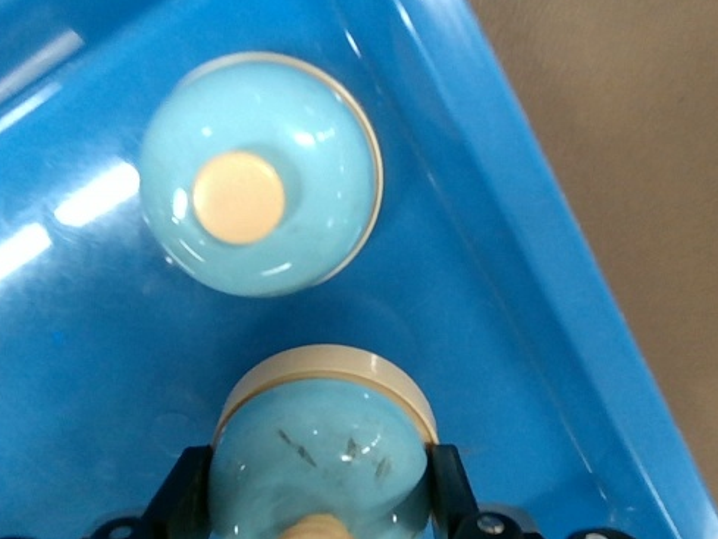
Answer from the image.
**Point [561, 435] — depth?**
7.3 in

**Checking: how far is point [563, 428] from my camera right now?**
7.2 in

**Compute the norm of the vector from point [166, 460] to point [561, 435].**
5.1 in

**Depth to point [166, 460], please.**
7.5 in

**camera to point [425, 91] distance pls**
5.3 in

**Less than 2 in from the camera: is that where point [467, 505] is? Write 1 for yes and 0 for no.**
0

